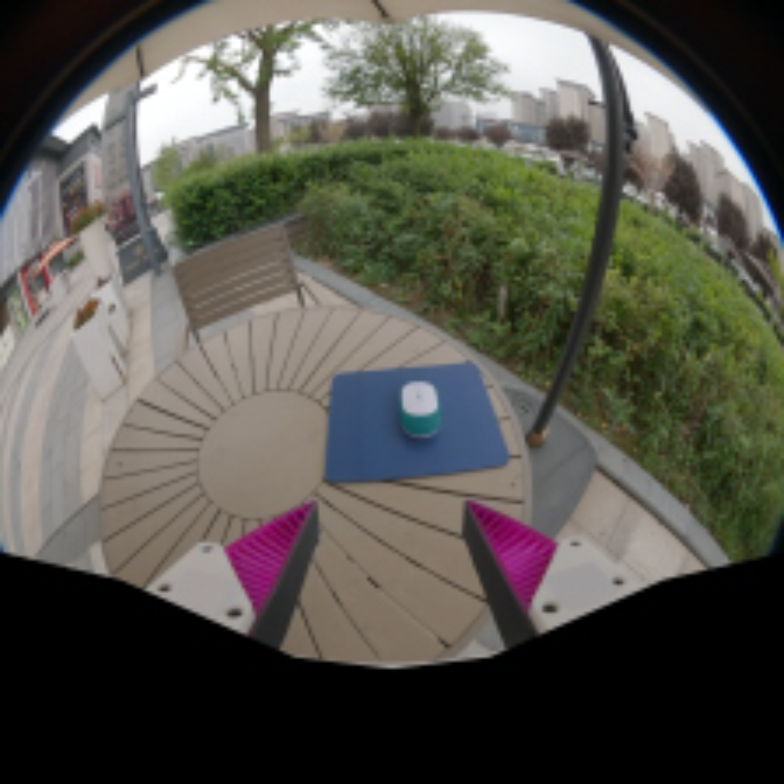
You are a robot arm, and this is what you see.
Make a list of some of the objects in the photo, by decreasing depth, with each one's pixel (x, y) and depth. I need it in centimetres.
1. brown slatted chair: [236, 274]; 97.2 cm
2. teal and white mouse: [418, 400]; 44.0 cm
3. blue mouse pad: [365, 442]; 43.4 cm

